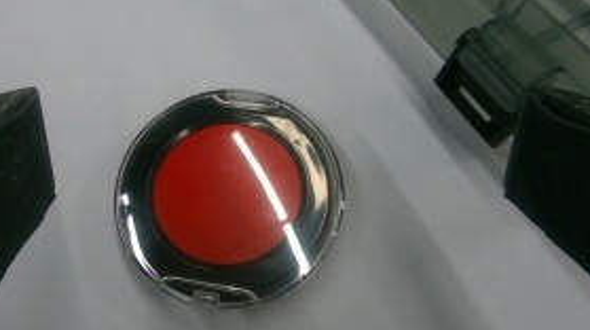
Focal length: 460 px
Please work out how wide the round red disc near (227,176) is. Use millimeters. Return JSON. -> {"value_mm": 40}
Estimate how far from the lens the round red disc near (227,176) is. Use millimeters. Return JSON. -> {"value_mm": 126}
